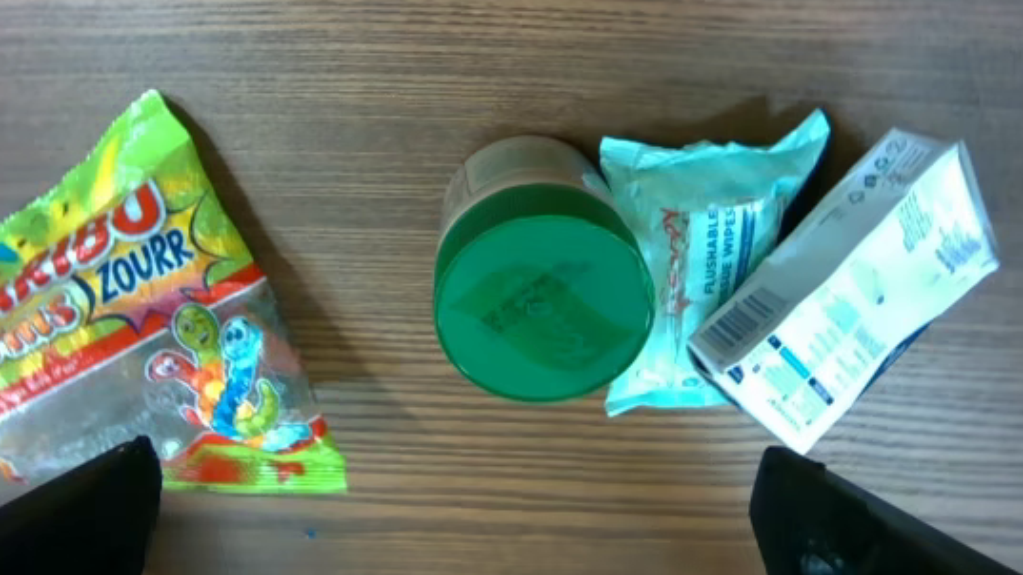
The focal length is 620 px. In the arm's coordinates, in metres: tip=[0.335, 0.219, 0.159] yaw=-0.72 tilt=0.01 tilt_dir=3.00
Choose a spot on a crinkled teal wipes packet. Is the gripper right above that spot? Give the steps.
Crinkled teal wipes packet: pixel (703, 195)
Going straight down, the gripper lands at: (460, 222)
Gap right in the image ≈ 0.087 m
Gap up in the image ≈ -0.004 m
Image right, in the arm's axes = (cos(yaw), sin(yaw)) = (cos(-0.72), sin(-0.72)) = (0.752, -0.659)
Image up, in the arm's axes = (-sin(yaw), cos(yaw)) = (0.659, 0.752)
Move = gap right × image right + gap up × image up = 0.087 × (0.752, -0.659) + (-0.004) × (0.659, 0.752) = (0.063, -0.060) m
Goal = tip + move = (0.335, 0.219) + (0.063, -0.060) = (0.398, 0.159) m
Distance to move = √(0.063² + (-0.060)²) = 0.087 m
Lined up (within 0.02 m)? 0.087 ≥ 0.02, so no
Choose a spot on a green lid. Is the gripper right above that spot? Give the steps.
Green lid: pixel (543, 278)
Going straight down, the gripper lands at: (460, 222)
Gap right in the image ≈ 0.025 m
Gap up in the image ≈ -0.014 m
Image right, in the arm's axes = (cos(yaw), sin(yaw)) = (cos(-0.72), sin(-0.72)) = (0.752, -0.659)
Image up, in the arm's axes = (-sin(yaw), cos(yaw)) = (0.659, 0.752)
Move = gap right × image right + gap up × image up = 0.025 × (0.752, -0.659) + (-0.014) × (0.659, 0.752) = (0.010, -0.027) m
Goal = tip + move = (0.335, 0.219) + (0.010, -0.027) = (0.345, 0.192) m
Distance to move = √(0.010² + (-0.027)²) = 0.029 m
Lined up (within 0.02 m)? 0.029 ≥ 0.02, so no
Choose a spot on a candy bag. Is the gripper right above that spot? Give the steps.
Candy bag: pixel (111, 336)
Going straight down, the gripper lands at: (460, 222)
Gap right in the image ≈ -0.131 m
Gap up in the image ≈ -0.056 m
Image right, in the arm's axes = (cos(yaw), sin(yaw)) = (cos(-0.72), sin(-0.72)) = (0.752, -0.659)
Image up, in the arm's axes = (-sin(yaw), cos(yaw)) = (0.659, 0.752)
Move = gap right × image right + gap up × image up = -0.131 × (0.752, -0.659) + (-0.056) × (0.659, 0.752) = (-0.135, 0.044) m
Goal = tip + move = (0.335, 0.219) + (-0.135, 0.044) = (0.200, 0.263) m
Distance to move = √((-0.135)² + 0.044²) = 0.142 m
Lined up (within 0.02 m)? 0.142 ≥ 0.02, so no
